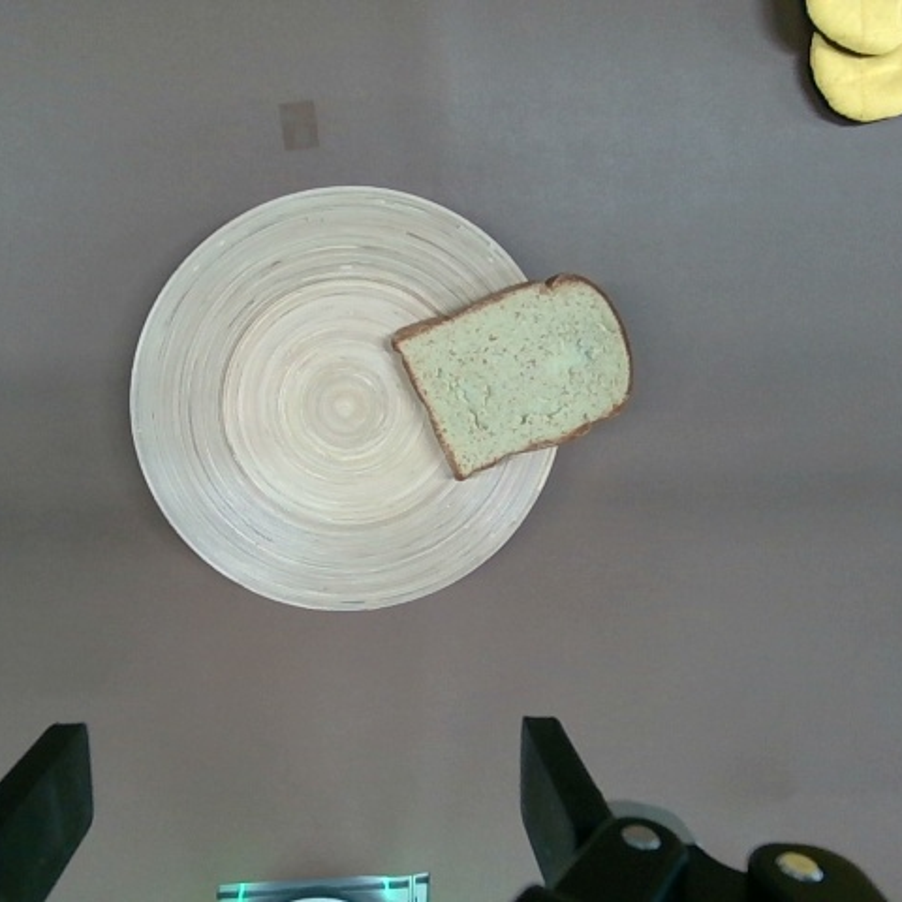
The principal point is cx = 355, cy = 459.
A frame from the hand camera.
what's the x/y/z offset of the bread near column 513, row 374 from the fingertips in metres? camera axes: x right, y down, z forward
(0.118, -0.119, 0.329)

